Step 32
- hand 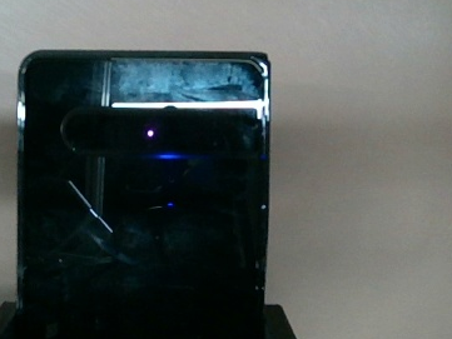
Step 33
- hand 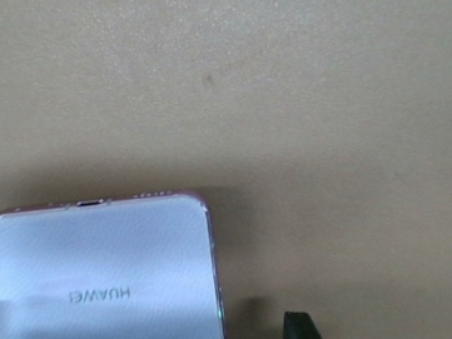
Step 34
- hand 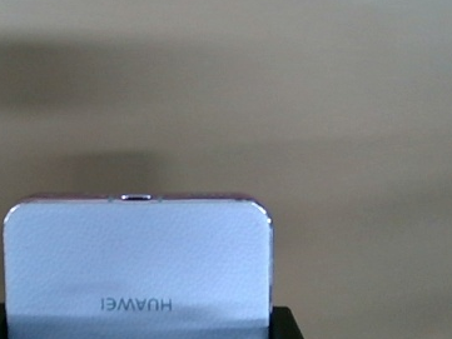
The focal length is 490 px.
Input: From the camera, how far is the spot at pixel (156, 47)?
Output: 21.5 centimeters
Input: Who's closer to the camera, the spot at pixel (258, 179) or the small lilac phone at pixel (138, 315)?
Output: The small lilac phone at pixel (138, 315)
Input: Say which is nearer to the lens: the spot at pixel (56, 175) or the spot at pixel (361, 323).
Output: The spot at pixel (56, 175)
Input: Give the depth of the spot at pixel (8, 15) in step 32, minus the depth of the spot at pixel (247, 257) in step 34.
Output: 2.1 centimeters
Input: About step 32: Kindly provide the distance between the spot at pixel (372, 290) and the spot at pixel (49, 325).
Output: 17.1 centimeters
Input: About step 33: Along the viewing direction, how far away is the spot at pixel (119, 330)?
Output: 15.6 centimeters
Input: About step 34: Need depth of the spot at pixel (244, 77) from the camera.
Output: 24.2 centimeters
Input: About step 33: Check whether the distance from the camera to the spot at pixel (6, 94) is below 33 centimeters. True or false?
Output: True
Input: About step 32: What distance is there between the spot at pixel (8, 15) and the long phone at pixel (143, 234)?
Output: 9.0 centimeters
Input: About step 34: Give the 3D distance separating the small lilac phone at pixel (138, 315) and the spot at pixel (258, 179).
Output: 14.3 centimeters
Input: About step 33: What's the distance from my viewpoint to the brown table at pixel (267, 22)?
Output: 16.4 centimeters
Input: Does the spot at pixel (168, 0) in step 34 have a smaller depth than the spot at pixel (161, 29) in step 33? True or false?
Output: False
